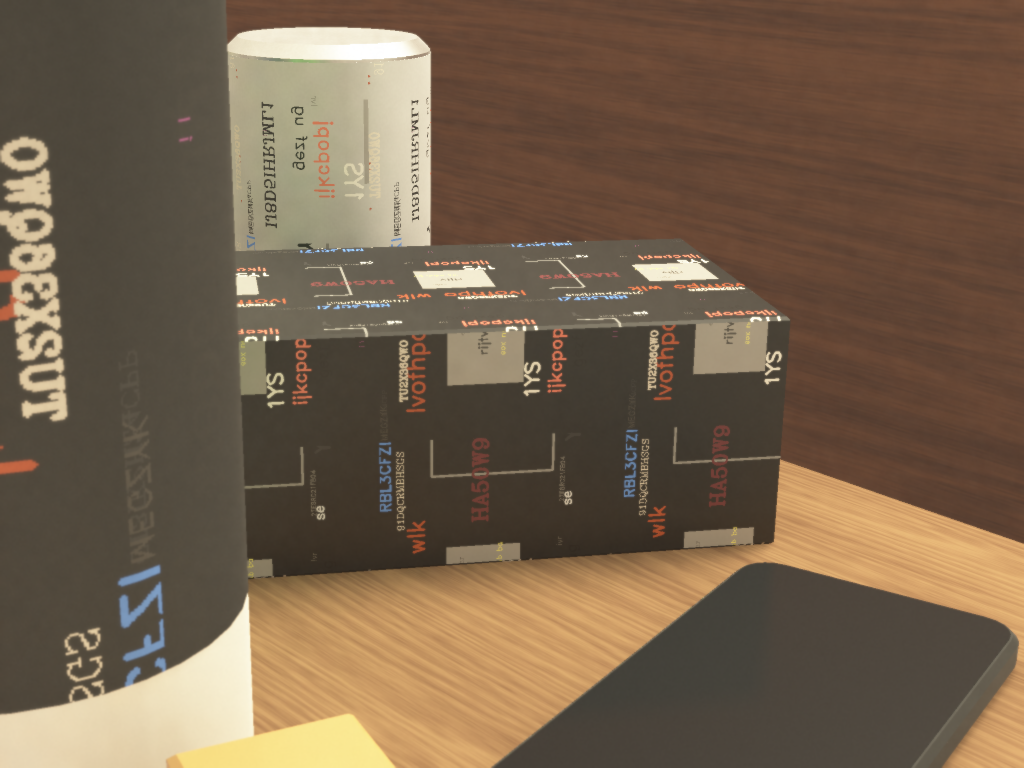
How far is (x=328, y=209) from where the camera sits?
488 mm

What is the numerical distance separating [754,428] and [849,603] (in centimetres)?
6.0

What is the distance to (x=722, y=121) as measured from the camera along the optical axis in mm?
867

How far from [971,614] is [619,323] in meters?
0.111

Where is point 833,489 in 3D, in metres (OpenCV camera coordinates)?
(0.096, 0.031, 0.465)

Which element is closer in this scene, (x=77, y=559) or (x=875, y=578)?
(x=77, y=559)

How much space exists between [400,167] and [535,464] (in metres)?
0.134

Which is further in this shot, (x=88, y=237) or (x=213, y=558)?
(x=213, y=558)

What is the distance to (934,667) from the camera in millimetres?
343

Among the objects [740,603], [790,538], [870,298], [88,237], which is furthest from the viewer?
[870,298]

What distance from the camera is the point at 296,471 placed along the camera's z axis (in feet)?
1.284

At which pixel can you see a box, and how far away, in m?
[503, 404], 0.397 m

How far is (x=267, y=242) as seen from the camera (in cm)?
49.6

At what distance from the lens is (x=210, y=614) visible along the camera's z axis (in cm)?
27.8

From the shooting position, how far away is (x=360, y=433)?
1.285ft

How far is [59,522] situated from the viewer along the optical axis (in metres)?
0.249

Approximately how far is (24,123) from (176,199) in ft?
0.097

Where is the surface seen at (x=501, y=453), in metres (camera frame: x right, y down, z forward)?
(-0.003, 0.018, 0.401)
